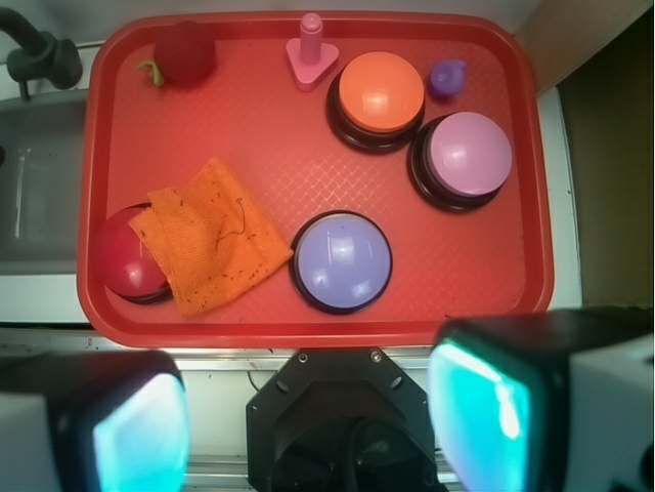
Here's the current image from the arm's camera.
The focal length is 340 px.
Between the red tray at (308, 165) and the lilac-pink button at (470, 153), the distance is 14.4 cm.
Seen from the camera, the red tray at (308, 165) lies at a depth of 32.0 cm.
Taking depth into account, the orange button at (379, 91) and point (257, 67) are 12.6 cm apart.
